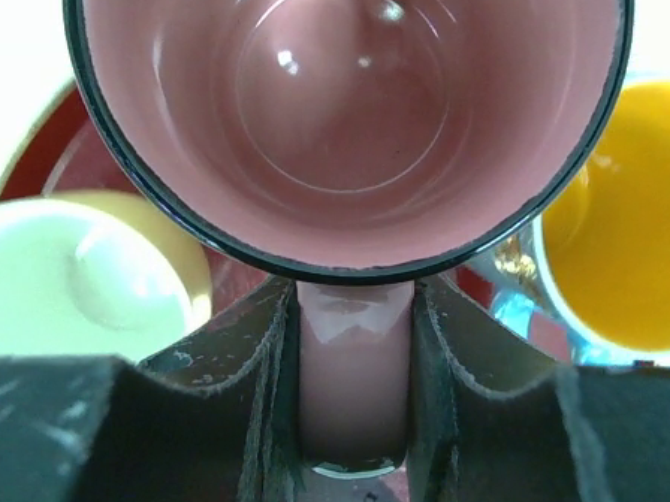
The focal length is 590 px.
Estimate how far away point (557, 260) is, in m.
0.276
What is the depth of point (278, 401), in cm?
7.8
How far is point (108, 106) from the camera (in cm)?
8.6
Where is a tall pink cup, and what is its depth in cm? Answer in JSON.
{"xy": [350, 17], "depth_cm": 14.1}
